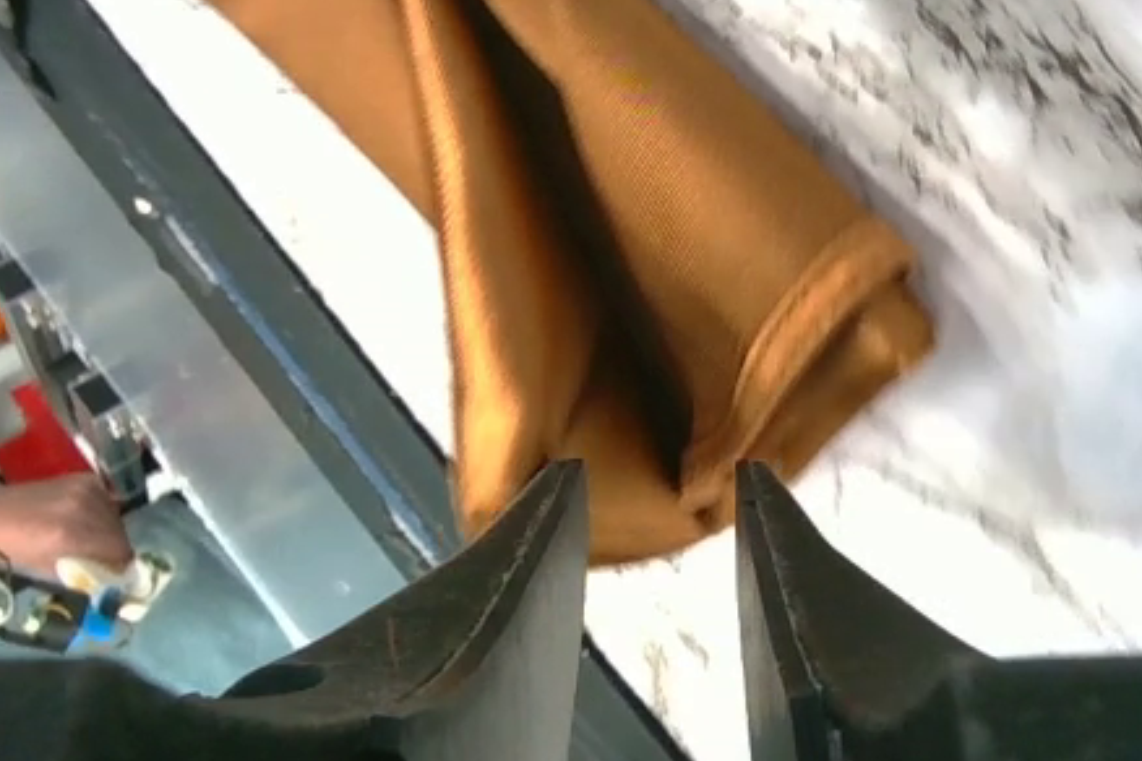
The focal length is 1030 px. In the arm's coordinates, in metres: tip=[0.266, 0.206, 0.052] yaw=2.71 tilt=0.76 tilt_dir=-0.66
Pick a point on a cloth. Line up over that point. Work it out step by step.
Cloth: pixel (679, 303)
Where the gripper would land: (750, 410)
Gap right in the image ≈ -0.018 m
Gap up in the image ≈ 0.010 m
Image right, in the arm's axes = (cos(yaw), sin(yaw)) = (cos(2.71), sin(2.71)) = (-0.908, 0.418)
Image up, in the arm's axes = (-sin(yaw), cos(yaw)) = (-0.418, -0.908)
Move = gap right × image right + gap up × image up = -0.018 × (-0.908, 0.418) + 0.010 × (-0.418, -0.908) = (0.012, -0.017) m
Target = tip + move = (0.266, 0.206) + (0.012, -0.017) = (0.278, 0.189) m
Length of the move = √(0.012² + (-0.017)²) = 0.021 m
Lined up already (within 0.02 m)? 0.021 ≥ 0.02, so no
